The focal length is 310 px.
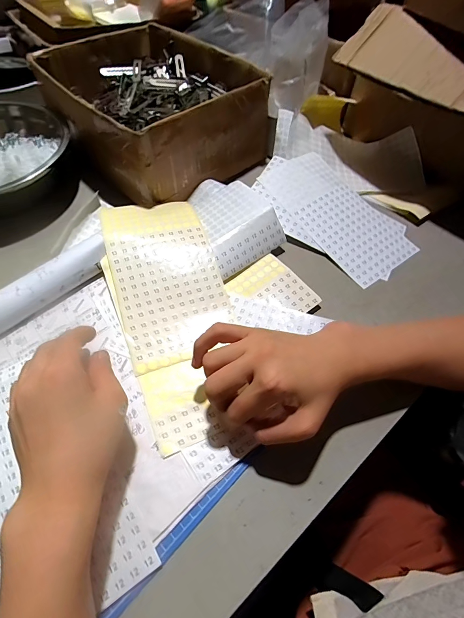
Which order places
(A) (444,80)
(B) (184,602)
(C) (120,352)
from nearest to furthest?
1. (B) (184,602)
2. (C) (120,352)
3. (A) (444,80)

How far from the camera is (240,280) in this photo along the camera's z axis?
1.310 feet

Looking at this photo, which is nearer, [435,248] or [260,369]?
[260,369]

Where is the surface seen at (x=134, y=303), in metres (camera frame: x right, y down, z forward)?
(-0.111, -0.006, 0.357)

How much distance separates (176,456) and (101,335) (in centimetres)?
15.4

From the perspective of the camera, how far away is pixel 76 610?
0.187 m

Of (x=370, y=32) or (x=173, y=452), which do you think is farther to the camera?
(x=370, y=32)

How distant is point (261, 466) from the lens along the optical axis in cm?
28.5

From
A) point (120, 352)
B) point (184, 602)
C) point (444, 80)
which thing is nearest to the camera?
point (184, 602)

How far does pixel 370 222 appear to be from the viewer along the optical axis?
0.456m

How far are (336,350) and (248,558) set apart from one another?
0.183 m

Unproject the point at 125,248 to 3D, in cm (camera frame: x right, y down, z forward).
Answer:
(-12.9, -7.3, 37.8)

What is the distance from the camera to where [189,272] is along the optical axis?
378mm

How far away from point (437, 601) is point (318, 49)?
67.5cm

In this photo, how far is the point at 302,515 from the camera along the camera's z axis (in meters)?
0.270

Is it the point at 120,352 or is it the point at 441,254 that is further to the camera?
the point at 441,254

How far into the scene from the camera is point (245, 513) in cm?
26.8

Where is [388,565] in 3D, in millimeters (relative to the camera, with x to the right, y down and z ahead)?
(190, 312, 379)

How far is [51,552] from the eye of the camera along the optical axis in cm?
18.5

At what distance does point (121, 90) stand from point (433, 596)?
2.529 feet

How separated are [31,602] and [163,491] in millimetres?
109

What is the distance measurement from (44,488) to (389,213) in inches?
20.82

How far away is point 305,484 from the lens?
28.0 centimetres
